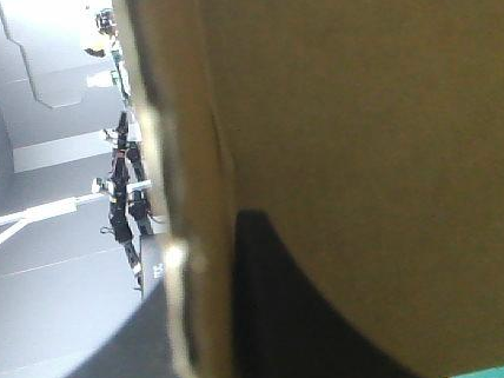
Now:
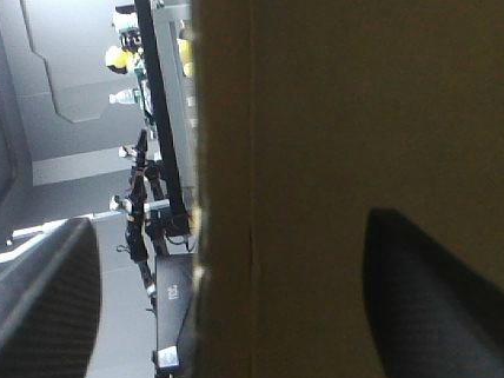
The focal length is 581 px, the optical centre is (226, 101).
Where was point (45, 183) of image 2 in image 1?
[27, 169]
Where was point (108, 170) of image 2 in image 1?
[90, 154]
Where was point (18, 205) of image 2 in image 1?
[0, 194]
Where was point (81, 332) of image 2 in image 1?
on the gripper
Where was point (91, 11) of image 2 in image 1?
out of view
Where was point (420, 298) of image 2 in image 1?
on the gripper
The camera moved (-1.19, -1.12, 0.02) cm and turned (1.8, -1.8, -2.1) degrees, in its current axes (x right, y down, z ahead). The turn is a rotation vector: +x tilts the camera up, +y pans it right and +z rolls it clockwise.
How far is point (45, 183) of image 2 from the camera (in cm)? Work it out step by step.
Same point in image 1: (27, 169)
Lens distortion: small
Without the rotation = (27, 169) rotated by (-1.8, 1.8, 2.1) degrees = (44, 180)
Shift in y = 180 - 183 = -3 px, too small to triangulate
Depth: about 459.7 cm
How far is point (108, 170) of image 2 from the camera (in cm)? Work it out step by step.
Same point in image 1: (90, 154)
Lens distortion: small
Without the rotation = (90, 154) rotated by (-1.8, 1.8, 2.1) degrees = (107, 167)
Shift in y = 167 - 170 = -3 px, too small to triangulate
Depth: about 456.6 cm
